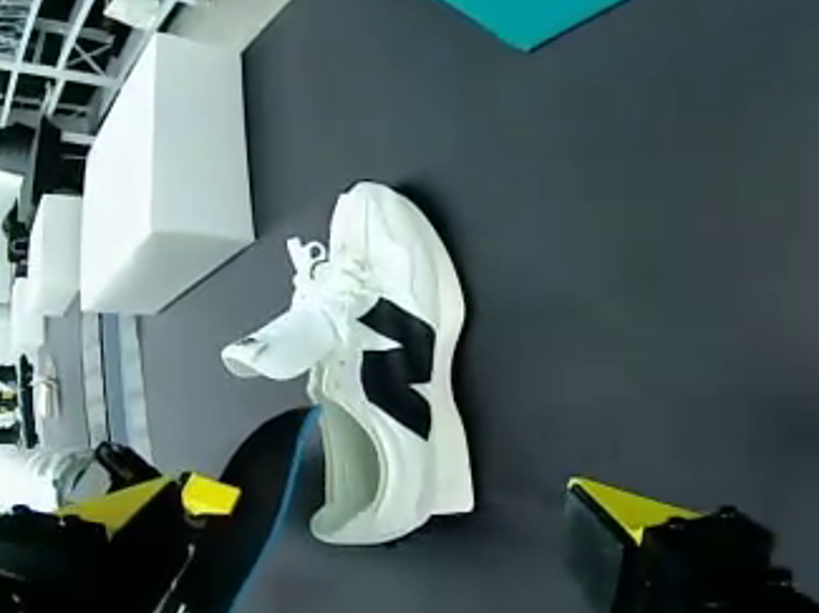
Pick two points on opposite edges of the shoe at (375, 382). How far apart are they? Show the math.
Physical size ≈ 24.1 cm
Edges: (302, 242), (443, 512)
Size in pixels = √((443 - 302)² + (512 - 242)²) = 305 px
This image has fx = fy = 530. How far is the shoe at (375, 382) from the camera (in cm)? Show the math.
Depth = focal length × physical size / size in pixels = 530 × 24.1 / 305 = 41.9 cm
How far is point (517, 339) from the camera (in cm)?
37.7
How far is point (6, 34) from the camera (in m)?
2.73
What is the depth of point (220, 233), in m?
0.61
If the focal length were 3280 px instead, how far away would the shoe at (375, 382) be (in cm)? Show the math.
Depth = focal length × physical size / size in pixels = 3280 × 24.1 / 305 = 259.2 cm
